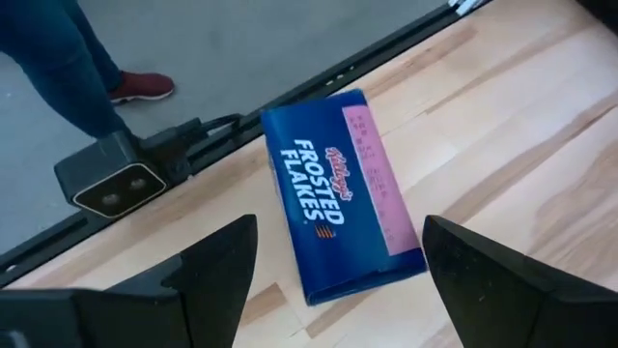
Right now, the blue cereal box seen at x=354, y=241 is 12 mm from the gripper tips.
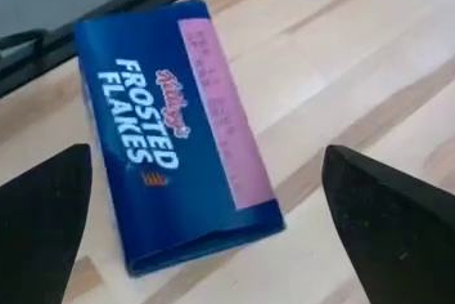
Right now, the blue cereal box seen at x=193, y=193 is 12 mm from the gripper tips.
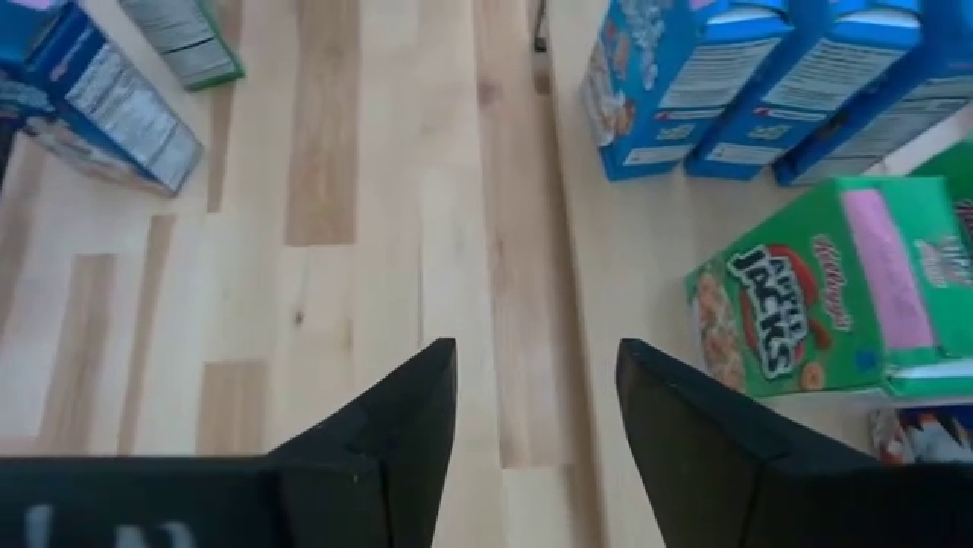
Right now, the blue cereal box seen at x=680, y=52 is 156 mm from the gripper tips.
